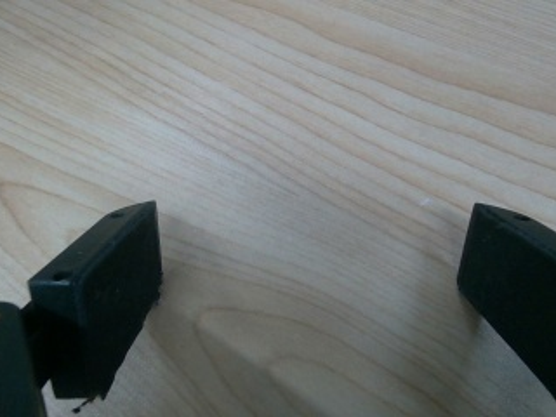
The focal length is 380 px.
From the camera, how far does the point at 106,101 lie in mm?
133

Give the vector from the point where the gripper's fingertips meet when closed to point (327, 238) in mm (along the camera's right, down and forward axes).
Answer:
(7, 2, -3)

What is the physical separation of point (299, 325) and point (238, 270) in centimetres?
2.2

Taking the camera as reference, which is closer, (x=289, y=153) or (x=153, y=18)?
(x=289, y=153)

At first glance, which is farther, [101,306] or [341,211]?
[341,211]

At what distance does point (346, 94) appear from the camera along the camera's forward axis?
13.5cm

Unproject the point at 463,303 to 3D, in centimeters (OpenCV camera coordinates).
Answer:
(5.0, 2.5, 10.2)

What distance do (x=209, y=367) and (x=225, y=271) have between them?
25 mm

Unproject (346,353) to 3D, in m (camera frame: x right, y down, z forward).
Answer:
(0.017, 0.037, 0.096)

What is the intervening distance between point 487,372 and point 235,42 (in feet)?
0.45

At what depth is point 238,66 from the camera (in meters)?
0.14

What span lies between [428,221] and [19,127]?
0.454ft

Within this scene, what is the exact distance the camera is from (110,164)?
0.399 ft

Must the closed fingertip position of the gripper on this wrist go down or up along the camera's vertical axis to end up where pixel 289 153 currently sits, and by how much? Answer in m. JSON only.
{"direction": "up", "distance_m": 0.024}

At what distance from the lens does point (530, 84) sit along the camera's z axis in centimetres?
13.8

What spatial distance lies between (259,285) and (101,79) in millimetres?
98

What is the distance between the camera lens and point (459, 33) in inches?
5.92

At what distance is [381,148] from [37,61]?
13.3 cm

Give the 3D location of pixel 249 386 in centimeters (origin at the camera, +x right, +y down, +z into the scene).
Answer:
(-0.7, 4.4, 9.2)

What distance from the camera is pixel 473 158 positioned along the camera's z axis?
0.12 m

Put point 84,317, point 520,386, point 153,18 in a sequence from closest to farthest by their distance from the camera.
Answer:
point 84,317, point 520,386, point 153,18

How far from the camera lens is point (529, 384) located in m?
0.09

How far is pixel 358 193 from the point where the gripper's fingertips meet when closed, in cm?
2.1

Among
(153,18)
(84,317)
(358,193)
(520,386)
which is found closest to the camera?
(84,317)

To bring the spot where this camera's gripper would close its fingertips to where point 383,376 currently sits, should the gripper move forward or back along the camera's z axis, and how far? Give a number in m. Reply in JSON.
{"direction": "back", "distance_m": 0.019}

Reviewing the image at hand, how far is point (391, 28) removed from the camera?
15.2 cm
